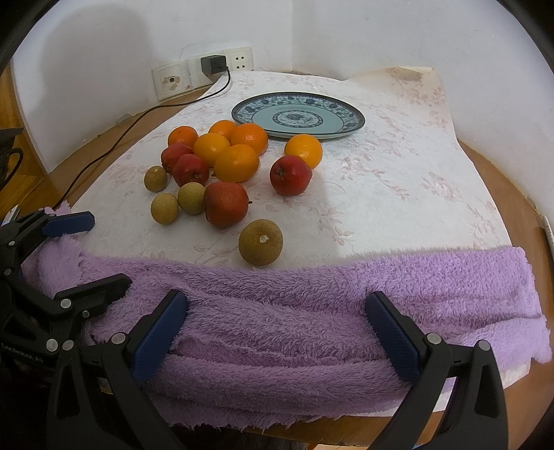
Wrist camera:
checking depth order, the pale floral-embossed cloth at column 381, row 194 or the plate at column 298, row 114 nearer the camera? The pale floral-embossed cloth.
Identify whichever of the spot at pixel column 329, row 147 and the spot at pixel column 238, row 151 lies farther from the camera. The spot at pixel column 329, row 147.
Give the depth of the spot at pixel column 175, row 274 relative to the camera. About 0.116 m.
